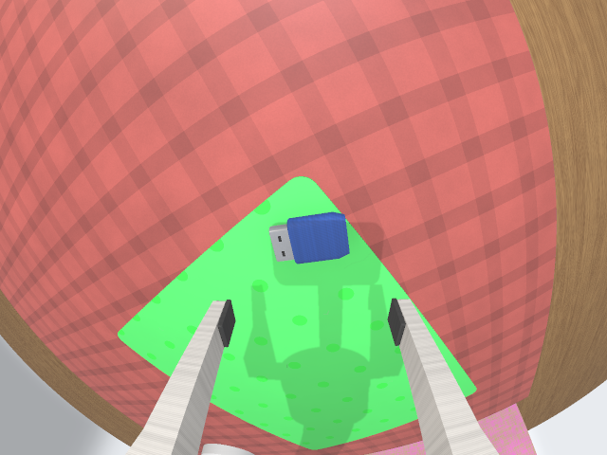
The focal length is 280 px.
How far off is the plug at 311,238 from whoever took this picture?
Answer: 0.145 meters
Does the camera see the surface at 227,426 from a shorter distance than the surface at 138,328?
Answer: no
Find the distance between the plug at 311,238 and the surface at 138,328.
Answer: 0.178 meters
